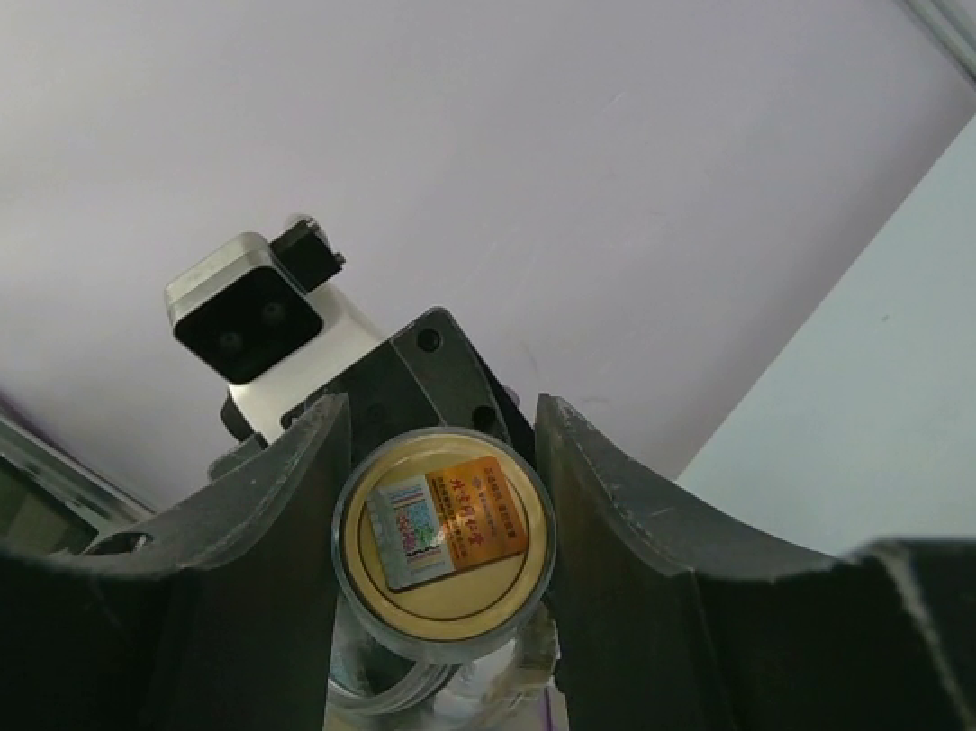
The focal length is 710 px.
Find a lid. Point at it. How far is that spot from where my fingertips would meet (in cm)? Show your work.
Where the fingertips would meet: at (445, 412), depth ≈ 14.9 cm
Lid: at (445, 548), depth ≈ 11.4 cm
Ahead = object depth - fingertip depth = 11.4 - 14.9 = -3.5 cm
Right of the fingertips ≈ 0.0 cm
Down from the fingertips ≈ 1.8 cm
Total distance = √(ahead² + right² + down²) = √((-3.5)² + 0.0² + 1.8²) = 3.9 cm
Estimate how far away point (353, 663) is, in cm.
17.2
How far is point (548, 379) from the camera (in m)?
0.842
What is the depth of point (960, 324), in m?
0.625
